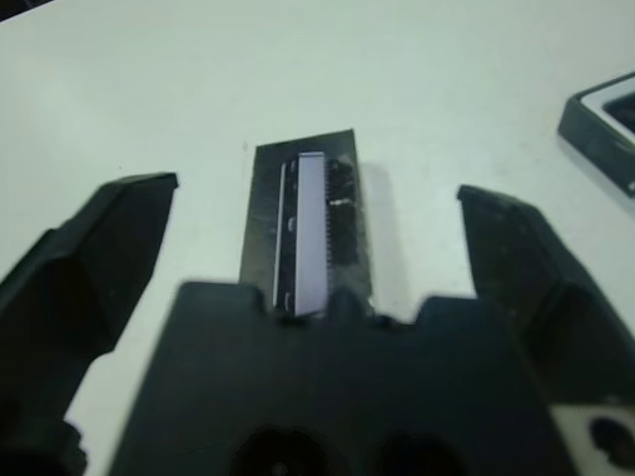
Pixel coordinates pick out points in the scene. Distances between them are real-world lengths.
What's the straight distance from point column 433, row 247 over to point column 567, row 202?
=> Around 2.5 inches, point to point.
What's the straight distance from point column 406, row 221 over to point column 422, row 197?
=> Around 0.7 inches, point to point.
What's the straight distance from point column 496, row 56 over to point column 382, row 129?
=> Around 3.7 inches, point to point.
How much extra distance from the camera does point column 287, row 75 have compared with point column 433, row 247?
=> Approximately 4.2 inches.
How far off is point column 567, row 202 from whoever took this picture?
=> The depth is 6.5 inches.
